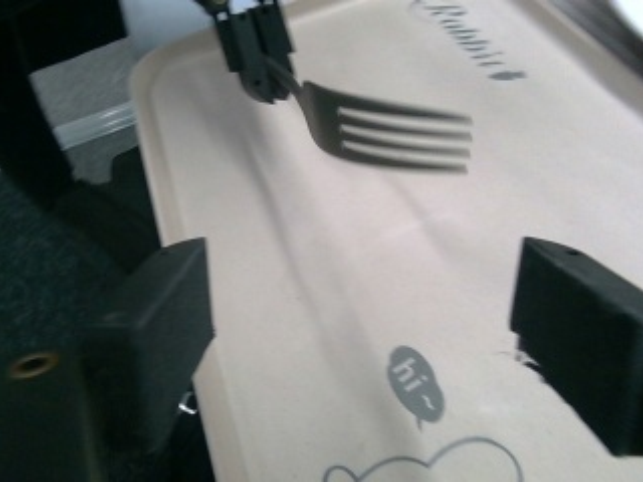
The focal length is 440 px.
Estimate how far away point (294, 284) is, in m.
0.210
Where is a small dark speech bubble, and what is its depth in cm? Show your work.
Pixel: (412, 384)
Opposite edges: (399, 349), (430, 421)
Apparent size = √((430 - 399)² + (421 - 349)²) = 78 px
Real size ≈ 3.1 cm
Distance from the camera = focal length × real size / apparent size = 440 × 3.1 / 78 = 17.5 cm
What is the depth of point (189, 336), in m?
0.087
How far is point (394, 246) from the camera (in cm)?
21.4
